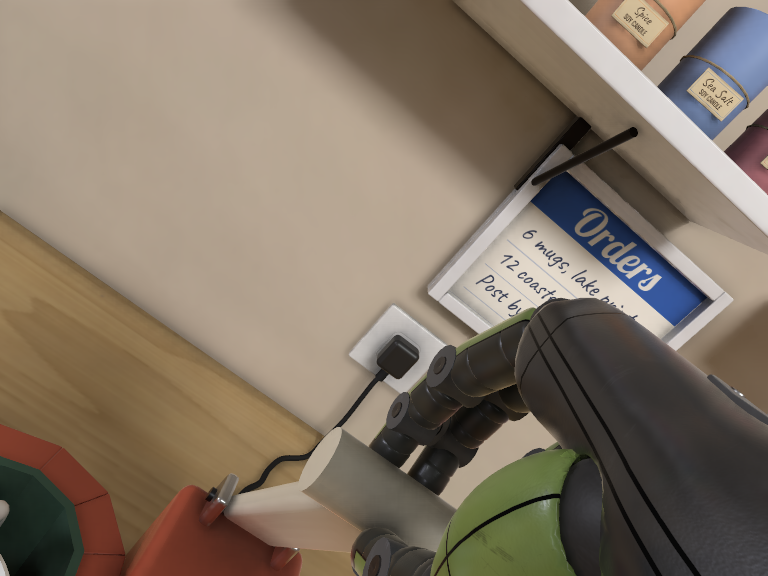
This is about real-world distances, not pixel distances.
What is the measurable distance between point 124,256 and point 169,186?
0.330 ft

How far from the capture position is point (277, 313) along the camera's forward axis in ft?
2.00

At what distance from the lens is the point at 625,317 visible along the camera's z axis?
0.12 meters

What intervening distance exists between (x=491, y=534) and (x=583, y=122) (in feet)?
1.61

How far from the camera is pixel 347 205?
56.3cm

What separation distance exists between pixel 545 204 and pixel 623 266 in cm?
10.9

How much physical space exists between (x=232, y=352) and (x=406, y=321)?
212mm

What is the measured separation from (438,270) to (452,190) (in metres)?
0.09

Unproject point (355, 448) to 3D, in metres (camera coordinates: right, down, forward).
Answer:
(-0.009, 0.053, 0.174)

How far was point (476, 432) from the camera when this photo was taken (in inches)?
7.38

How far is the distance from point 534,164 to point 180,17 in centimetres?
37.4

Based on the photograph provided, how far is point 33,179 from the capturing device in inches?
22.45

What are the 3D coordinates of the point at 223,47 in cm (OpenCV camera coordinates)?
(-15.7, -23.5, 51.7)

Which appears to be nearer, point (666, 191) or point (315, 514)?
point (315, 514)

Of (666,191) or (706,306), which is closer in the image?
(666,191)

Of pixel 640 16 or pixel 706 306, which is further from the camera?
pixel 706 306

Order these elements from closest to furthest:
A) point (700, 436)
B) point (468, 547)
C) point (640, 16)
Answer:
point (700, 436) → point (468, 547) → point (640, 16)

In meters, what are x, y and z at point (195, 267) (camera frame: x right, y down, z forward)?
(-0.212, -0.023, 0.595)

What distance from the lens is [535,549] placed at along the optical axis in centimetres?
8.9

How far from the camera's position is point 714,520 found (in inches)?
2.67

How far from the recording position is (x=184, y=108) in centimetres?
53.8

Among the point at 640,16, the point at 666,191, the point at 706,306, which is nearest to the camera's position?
the point at 640,16

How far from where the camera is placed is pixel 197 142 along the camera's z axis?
0.55 m
